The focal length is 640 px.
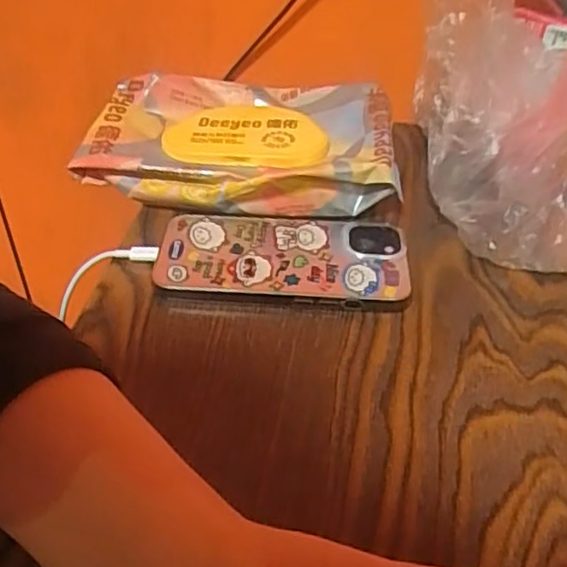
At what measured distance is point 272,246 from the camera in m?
0.390

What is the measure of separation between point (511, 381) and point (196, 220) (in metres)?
0.211

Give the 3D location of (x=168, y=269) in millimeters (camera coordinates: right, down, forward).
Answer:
(-67, -8, 369)

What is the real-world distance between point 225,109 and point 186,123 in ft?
0.100

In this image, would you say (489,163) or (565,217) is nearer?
(565,217)

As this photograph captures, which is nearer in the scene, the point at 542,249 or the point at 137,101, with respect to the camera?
the point at 542,249

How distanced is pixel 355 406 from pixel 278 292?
84 mm

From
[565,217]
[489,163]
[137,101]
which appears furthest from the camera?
[137,101]

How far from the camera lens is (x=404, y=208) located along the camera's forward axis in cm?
43.8

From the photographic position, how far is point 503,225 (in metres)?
0.381

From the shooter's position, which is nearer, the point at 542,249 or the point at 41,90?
the point at 542,249

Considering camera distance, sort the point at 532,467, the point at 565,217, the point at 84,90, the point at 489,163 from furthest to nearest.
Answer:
the point at 84,90, the point at 489,163, the point at 565,217, the point at 532,467

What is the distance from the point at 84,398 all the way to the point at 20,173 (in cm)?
48.9

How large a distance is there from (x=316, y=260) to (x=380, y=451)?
0.129 meters

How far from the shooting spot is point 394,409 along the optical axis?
30.8 centimetres

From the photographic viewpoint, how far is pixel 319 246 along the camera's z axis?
39.1 centimetres

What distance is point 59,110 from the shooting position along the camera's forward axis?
1.954ft

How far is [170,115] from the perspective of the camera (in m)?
0.470

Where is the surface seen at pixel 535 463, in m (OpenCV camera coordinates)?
(0.112, 0.081, 0.288)

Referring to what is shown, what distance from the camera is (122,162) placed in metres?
0.420

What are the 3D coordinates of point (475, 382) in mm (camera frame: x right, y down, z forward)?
(96, 50, 325)

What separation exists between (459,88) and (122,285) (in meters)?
0.237

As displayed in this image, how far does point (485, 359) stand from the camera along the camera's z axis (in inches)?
13.38
